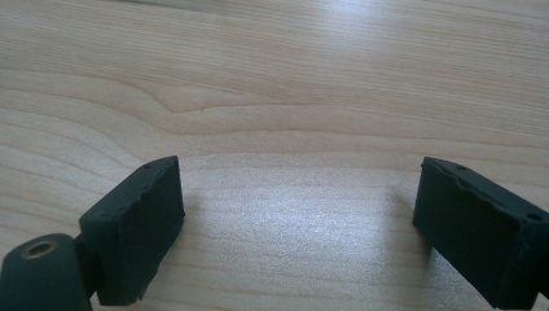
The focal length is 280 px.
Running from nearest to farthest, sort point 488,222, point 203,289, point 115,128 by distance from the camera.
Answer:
1. point 488,222
2. point 203,289
3. point 115,128

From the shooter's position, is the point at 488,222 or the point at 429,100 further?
the point at 429,100

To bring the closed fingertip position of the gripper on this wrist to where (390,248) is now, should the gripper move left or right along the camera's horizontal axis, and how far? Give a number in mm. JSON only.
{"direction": "right", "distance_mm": 32}

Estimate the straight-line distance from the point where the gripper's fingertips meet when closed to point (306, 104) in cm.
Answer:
3.3

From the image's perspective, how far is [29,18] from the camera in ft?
0.502

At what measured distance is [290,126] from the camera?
120mm

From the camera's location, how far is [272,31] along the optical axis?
14.7 centimetres

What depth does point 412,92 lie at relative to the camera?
0.129 meters

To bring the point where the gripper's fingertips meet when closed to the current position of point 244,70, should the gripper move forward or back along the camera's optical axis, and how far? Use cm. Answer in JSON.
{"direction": "forward", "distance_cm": 2.2}

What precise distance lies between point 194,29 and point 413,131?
0.120 m

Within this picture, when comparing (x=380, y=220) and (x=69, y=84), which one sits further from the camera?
(x=69, y=84)

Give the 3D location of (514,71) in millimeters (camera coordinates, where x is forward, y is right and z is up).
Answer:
(135, 116, 40)

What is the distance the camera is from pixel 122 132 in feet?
0.388

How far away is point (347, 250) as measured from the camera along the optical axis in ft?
0.318

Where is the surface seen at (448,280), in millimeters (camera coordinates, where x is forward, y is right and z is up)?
(93, 58, -42)

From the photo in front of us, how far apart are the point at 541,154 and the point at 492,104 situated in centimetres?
2.8

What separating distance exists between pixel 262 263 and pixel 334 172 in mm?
44

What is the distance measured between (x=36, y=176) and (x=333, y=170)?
0.116 m

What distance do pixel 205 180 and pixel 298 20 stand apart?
0.101 meters

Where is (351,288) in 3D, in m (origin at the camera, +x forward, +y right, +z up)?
(0.092, 0.025, -0.043)

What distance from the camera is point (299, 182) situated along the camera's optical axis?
109 millimetres

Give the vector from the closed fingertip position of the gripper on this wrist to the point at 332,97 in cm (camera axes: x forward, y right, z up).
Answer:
(1.5, 1.7, 3.2)

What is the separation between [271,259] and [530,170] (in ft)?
0.356

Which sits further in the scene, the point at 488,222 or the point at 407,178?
the point at 407,178

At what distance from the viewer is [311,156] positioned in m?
0.114

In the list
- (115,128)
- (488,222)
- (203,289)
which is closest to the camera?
(488,222)

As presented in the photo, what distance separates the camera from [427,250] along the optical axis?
9.7cm
